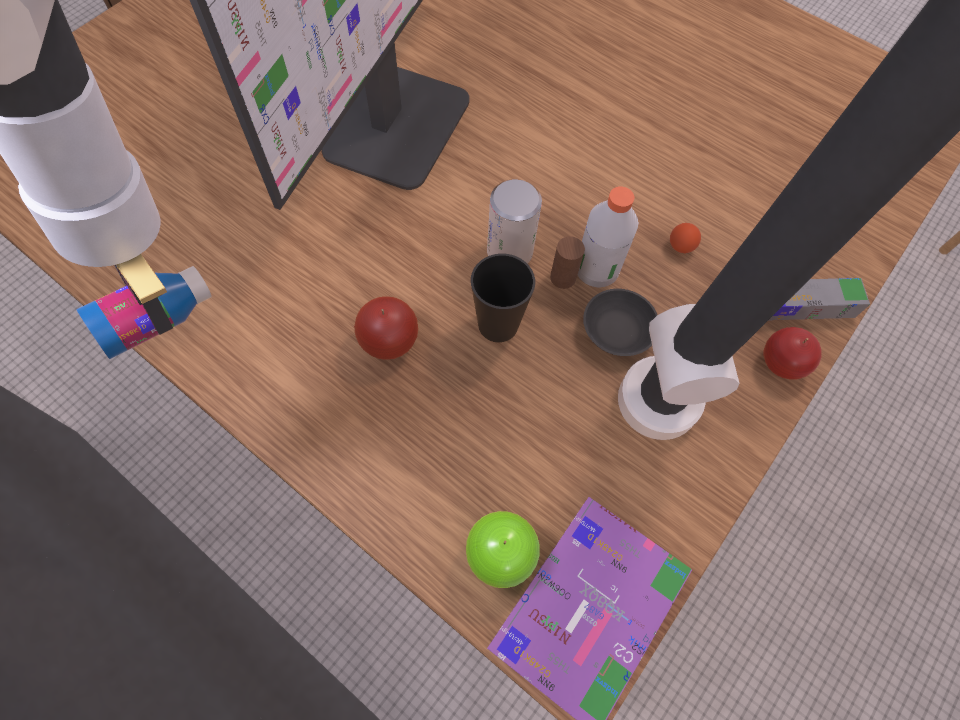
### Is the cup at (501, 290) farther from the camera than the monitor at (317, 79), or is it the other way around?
the cup

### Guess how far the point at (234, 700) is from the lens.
about 786 millimeters

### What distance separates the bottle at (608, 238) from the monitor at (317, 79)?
about 393 millimeters

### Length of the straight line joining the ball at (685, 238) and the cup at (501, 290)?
about 274 millimeters

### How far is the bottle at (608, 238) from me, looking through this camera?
about 827 millimeters

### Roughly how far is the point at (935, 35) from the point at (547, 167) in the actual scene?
about 692 millimeters

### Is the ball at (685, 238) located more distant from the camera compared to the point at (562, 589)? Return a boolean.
true

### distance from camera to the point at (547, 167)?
about 1016 millimeters

